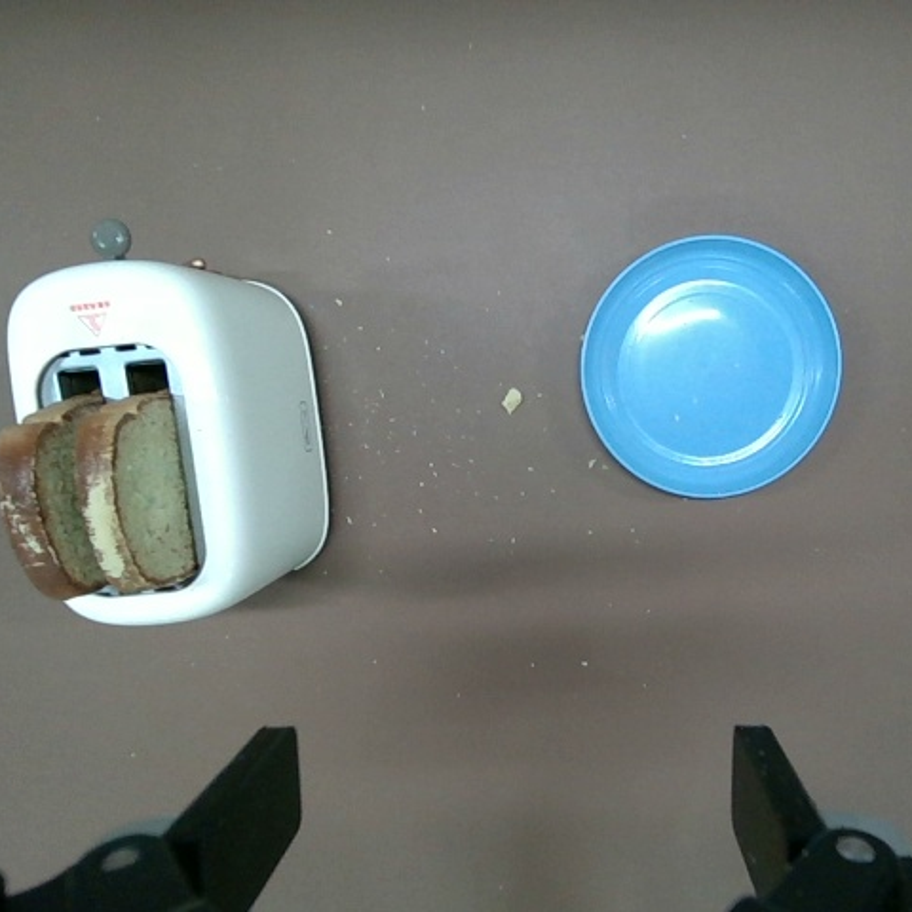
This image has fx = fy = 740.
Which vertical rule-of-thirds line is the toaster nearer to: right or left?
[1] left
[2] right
1
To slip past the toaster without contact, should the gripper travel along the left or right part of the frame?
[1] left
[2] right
2
